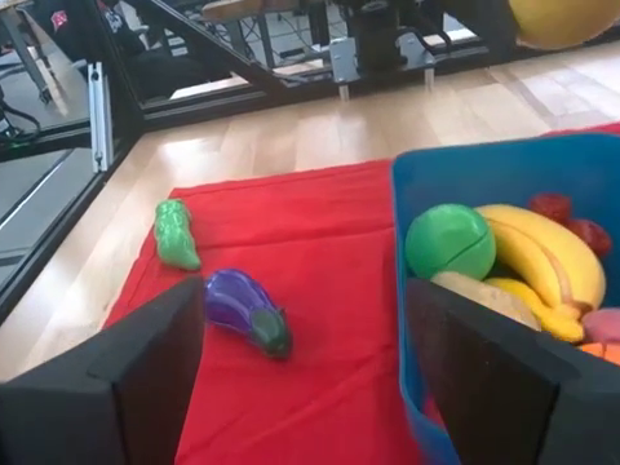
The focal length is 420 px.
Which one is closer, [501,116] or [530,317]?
[530,317]

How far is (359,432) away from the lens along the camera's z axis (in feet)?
0.656

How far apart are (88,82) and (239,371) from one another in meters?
0.469

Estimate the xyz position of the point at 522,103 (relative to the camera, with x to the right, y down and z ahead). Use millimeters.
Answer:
(215, -131, 444)

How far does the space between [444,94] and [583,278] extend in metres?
0.332

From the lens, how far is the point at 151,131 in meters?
0.585

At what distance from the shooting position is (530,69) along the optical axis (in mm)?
511

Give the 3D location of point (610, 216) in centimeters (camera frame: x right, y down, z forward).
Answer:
(16.8, -0.9, 24.9)

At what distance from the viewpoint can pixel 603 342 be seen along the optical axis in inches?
7.53

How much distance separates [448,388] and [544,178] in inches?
8.65

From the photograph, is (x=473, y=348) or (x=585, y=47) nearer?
(x=473, y=348)

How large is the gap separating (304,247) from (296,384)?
117 mm

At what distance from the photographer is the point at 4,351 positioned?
0.937 ft

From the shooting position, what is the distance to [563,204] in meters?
0.258

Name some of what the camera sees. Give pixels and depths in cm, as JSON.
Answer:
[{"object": "banana", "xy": [552, 252], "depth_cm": 23.1}, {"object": "green ball", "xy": [450, 242], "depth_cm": 23.3}]

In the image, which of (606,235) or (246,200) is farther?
(246,200)

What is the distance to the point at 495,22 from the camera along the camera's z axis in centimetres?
18.3

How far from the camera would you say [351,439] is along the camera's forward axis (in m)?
0.197
